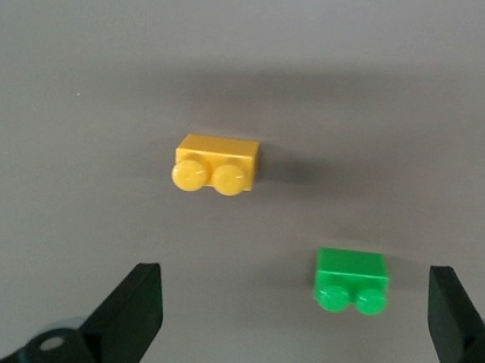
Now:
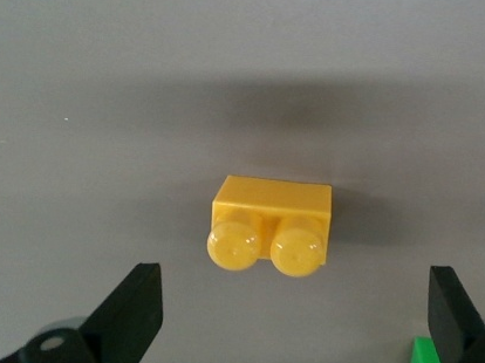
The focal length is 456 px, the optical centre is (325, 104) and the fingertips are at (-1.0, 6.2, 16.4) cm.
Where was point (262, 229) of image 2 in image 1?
[208, 166]
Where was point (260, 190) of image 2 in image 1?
[210, 142]
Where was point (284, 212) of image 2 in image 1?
[223, 156]
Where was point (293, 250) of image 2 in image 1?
[225, 178]
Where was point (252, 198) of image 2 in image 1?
[204, 147]
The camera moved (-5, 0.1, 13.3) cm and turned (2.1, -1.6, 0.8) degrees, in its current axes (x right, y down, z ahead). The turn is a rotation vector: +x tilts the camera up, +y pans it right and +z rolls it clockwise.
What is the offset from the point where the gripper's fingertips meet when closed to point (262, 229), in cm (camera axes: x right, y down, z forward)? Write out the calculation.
Same point in image 1: (208, 166)
Lens distortion: small
Without the rotation = (208, 166) rotated by (-2.1, 1.6, -0.8) degrees = (222, 184)
Shift in y = 184 - 229 = -45 px
Pixels from centre = 184 - 104 = 80 px
Depth = (focal length * move down - pixels from centre * move ahead) / shift = (456 * 0.1 - 80 * 13.3) / (-45) = (45.6 - 1064) / (-45) = -1018.4 / (-45) = 22.6 cm
Right of the camera = (x - centre x) * depth / focal length = (262 - 325) * 22.6 / 456 = -3.1 cm
Down from the camera = (y - centre y) * depth / focal length = (229 - 104) * 22.6 / 456 = 6.2 cm
From the fingertips = (right, down, depth) - fingertips = (-3.1, 6.2, 22.6) - (-1.0, 6.2, 16.4) = (-2.1, 0.0, 6.2) cm
Between the fingers? no
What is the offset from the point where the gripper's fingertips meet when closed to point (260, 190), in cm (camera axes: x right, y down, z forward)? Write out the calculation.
Same point in image 1: (210, 142)
Lens distortion: small
Without the rotation = (210, 142) rotated by (-2.1, 1.6, -0.8) degrees = (224, 160)
Shift in x = 224 - 260 = -36 px
Pixels from centre = 224 - 325 = -101 px
Depth = (focal length * move right - pixels from centre * move ahead) / shift = (456 * (-5) - (-101) * 13.3) / (-36) = (-2280 - (-1343.3)) / (-36) = -936.7 / (-36) = 26.0 cm
Right of the camera = (x - centre x) * depth / focal length = (260 - 325) * 26.0 / 456 = -3.7 cm
Down from the camera = (y - centre y) * depth / focal length = (190 - 104) * 26.0 / 456 = 4.9 cm
From the fingertips = (right, down, depth) - fingertips = (-3.7, 4.9, 26.0) - (-1.0, 6.2, 16.4) = (-2.7, -1.3, 9.6) cm
Between the fingers? no
